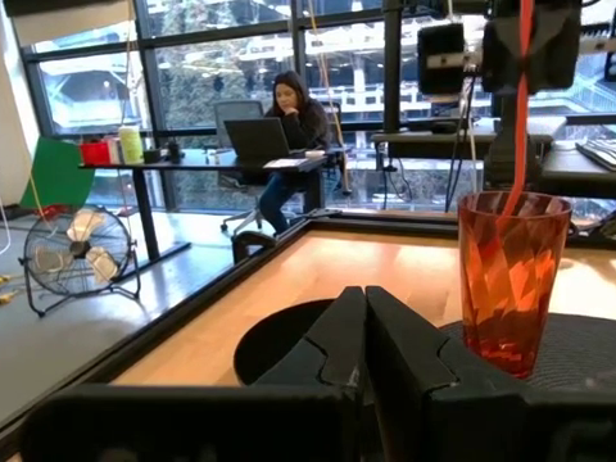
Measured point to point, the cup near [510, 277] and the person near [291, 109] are 2.47m apart.
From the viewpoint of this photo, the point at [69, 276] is 2.50m away.
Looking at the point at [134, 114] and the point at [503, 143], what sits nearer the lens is the point at [503, 143].
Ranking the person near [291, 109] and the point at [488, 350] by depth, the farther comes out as the person near [291, 109].
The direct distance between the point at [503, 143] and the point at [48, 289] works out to 2.59m.
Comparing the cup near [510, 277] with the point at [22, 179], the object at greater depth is the point at [22, 179].
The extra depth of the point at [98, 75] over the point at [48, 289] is 1.47m.
